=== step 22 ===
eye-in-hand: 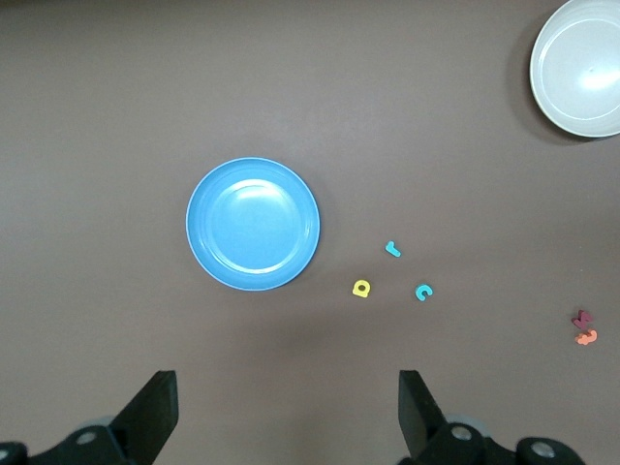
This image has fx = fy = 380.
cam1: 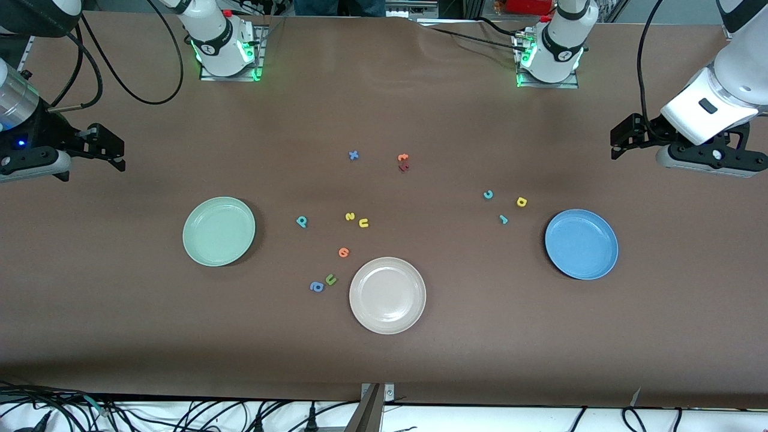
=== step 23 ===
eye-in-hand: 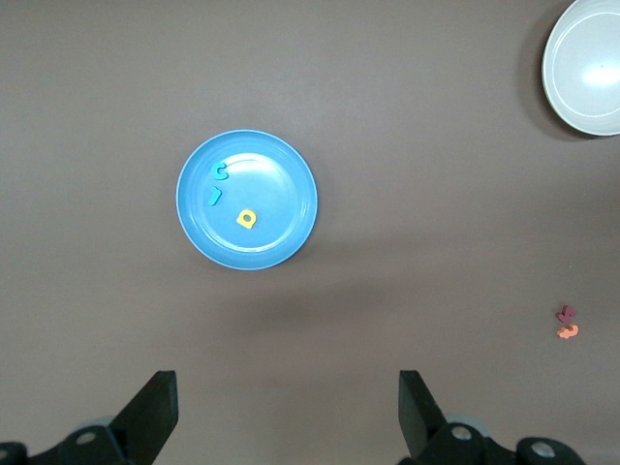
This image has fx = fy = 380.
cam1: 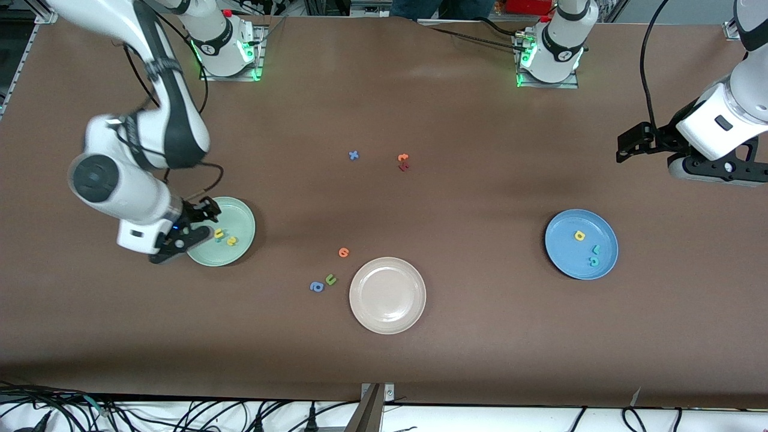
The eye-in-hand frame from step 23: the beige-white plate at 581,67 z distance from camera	52.5 cm
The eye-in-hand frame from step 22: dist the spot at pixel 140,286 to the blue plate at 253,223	20.8 cm
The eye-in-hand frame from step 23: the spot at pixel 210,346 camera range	59.1 cm
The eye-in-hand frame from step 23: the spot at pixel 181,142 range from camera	53.4 cm
